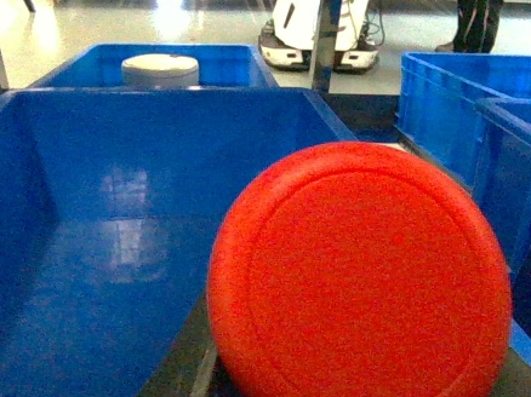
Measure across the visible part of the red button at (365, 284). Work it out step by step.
True size ~ 3.9 cm
Opposite edges: (207, 284), (509, 284)
Size in the image = 509 - 207 = 302 px
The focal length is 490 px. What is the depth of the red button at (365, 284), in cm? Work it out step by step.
Depth = focal length * true size / size in the image = 490 * 3.9 / 302 = 6.3 cm
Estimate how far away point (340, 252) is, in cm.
6.2
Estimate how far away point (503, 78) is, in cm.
110.2
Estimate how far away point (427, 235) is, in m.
0.063
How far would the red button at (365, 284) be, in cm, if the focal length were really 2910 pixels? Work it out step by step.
Depth = focal length * true size / size in the image = 2910 * 3.9 / 302 = 37.6 cm
